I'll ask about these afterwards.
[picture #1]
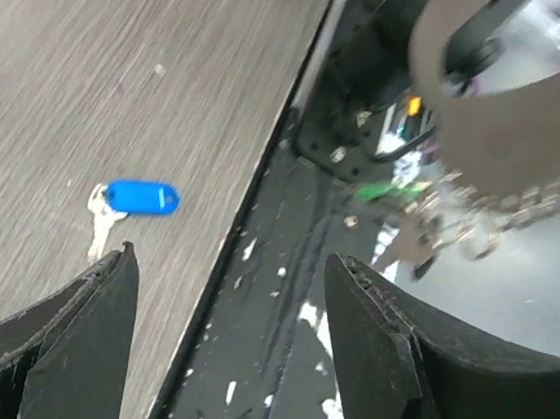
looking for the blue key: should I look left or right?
left
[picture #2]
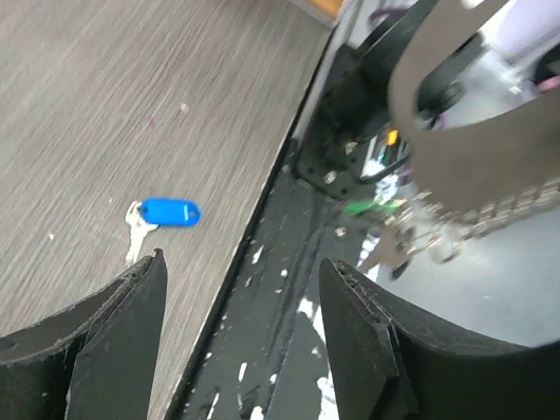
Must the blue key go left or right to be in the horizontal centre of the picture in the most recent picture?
right
